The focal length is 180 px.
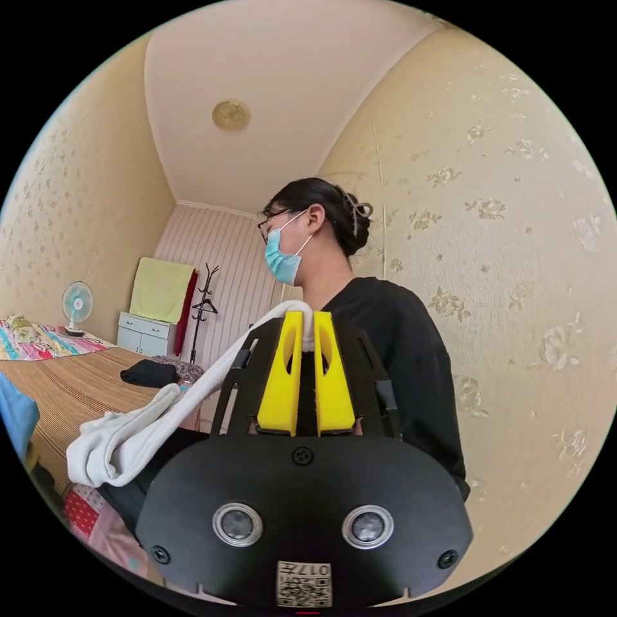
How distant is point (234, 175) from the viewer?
3.058 metres

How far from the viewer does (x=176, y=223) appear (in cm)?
376.6

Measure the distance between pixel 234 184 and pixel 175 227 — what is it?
6.862ft

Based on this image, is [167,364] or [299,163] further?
[299,163]

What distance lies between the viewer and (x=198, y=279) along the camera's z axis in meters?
4.216

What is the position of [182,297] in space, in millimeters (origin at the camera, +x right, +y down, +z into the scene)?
(-3133, -434, 3675)

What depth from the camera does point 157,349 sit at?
3.153m

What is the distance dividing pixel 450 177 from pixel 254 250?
5.039 m

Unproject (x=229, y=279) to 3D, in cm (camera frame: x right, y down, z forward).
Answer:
(-227.2, -98.7, 460.4)

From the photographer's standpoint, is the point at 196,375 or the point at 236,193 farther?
the point at 236,193

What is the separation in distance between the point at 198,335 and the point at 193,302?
0.892m

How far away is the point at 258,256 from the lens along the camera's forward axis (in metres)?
4.891

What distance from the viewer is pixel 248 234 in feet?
15.454

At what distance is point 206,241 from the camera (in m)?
4.219

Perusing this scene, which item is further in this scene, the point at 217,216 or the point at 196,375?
the point at 217,216

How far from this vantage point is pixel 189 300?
159.54 inches

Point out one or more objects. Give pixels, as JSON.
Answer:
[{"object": "bed", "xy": [71, 385]}, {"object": "white long sleeve", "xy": [128, 434]}, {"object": "wall", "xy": [514, 257]}, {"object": "dark garment", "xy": [148, 372]}, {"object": "person", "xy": [385, 360]}]

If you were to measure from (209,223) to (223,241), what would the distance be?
70.6 centimetres
